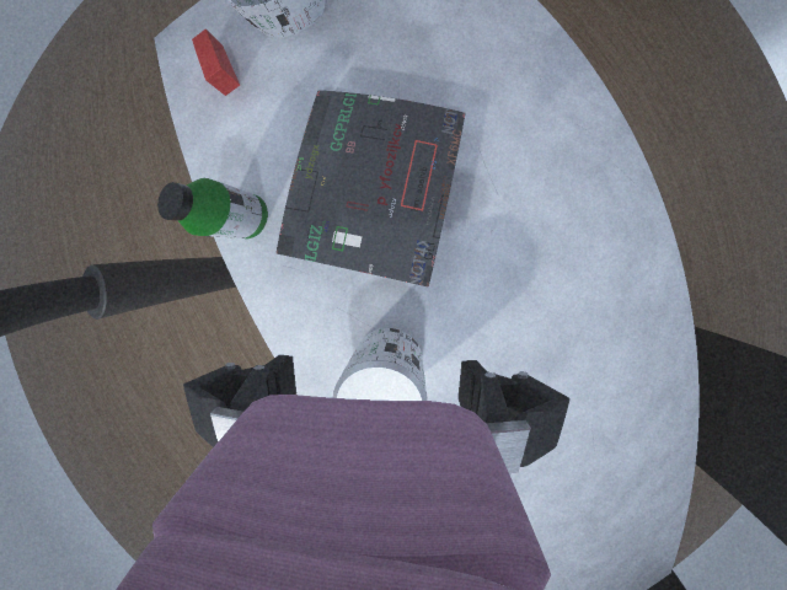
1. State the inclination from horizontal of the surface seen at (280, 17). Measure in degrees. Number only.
83
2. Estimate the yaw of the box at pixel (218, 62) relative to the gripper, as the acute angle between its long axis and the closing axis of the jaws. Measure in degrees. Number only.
61
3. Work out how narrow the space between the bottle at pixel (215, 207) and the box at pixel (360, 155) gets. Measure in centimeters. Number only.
3.4
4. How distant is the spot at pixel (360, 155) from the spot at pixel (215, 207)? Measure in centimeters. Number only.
14.1
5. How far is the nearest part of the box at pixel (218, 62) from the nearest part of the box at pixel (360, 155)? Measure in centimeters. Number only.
13.1
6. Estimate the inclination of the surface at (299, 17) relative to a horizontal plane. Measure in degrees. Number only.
80
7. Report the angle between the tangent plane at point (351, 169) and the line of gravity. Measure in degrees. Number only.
90
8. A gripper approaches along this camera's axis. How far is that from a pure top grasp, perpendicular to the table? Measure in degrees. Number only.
8
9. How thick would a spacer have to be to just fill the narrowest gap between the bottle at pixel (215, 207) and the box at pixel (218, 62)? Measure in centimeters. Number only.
15.0
